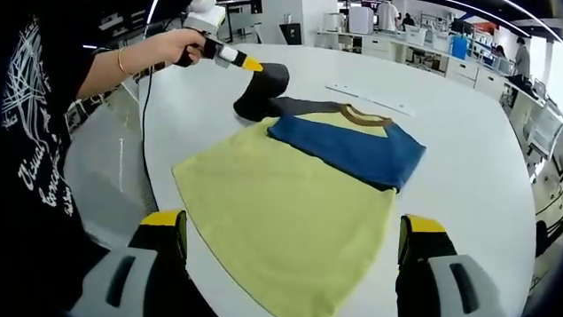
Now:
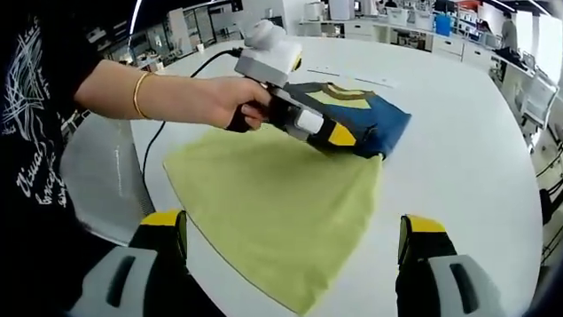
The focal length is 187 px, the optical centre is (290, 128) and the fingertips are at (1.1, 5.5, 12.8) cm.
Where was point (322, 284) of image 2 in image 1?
[329, 311]
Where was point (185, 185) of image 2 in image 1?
[194, 196]
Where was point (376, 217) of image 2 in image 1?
[385, 250]
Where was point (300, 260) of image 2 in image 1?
[308, 286]
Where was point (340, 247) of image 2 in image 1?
[348, 275]
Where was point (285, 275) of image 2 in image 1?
[293, 299]
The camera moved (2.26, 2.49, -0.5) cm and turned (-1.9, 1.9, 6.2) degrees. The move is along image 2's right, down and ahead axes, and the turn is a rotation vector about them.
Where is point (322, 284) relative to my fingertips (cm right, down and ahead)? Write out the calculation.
In image 1: (329, 311)
Lens distortion: too large to triangulate
Depth ≈ 13.5 cm
Right of the camera ≈ 3.2 cm
Down from the camera ≈ 15.5 cm
Offset = (right, down, depth) - fingertips = (3.2, 15.5, 13.5) - (1.1, 5.5, 12.8) = (2.1, 10.0, 0.7) cm
Between the fingers? no
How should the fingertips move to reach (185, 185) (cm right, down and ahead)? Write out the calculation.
In image 1: (194, 196)
Lens distortion: too large to triangulate
Depth ≈ 26.6 cm
Right of the camera ≈ -17.5 cm
Down from the camera ≈ 9.4 cm
Offset = (right, down, depth) - fingertips = (-17.5, 9.4, 26.6) - (1.1, 5.5, 12.8) = (-18.6, 3.9, 13.8) cm
Between the fingers? no
